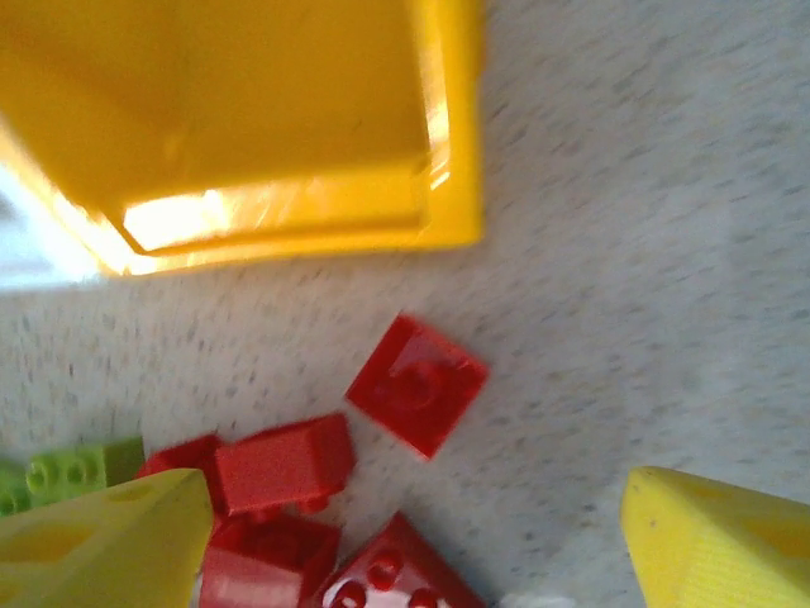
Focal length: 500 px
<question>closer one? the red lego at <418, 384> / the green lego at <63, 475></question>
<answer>the red lego</answer>
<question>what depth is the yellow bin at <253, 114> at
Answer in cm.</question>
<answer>17.8 centimeters</answer>
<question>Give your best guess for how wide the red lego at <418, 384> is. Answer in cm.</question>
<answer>3.2 centimeters</answer>
